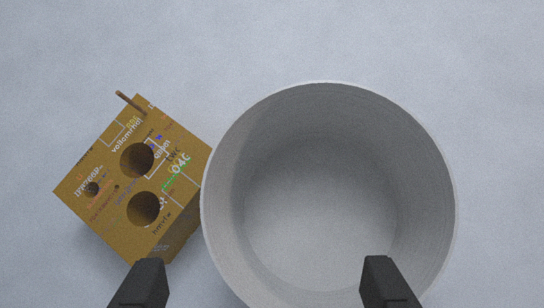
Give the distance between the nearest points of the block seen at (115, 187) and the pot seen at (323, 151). 1.2 cm
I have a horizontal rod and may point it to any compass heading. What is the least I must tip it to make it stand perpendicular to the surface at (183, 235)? 0 degrees
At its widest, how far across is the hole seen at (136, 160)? 3.5 cm
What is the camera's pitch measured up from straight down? 16 degrees
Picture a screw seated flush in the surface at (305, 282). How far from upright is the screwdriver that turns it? 0 degrees
